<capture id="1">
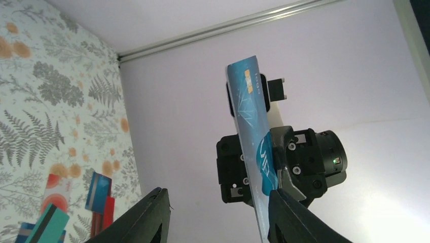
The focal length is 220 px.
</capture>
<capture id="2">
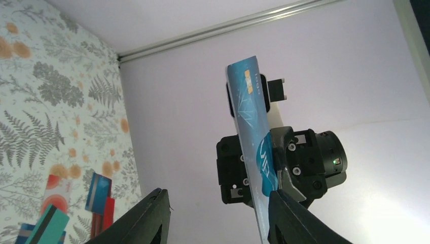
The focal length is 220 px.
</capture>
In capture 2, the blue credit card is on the left.
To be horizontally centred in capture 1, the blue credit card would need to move right.
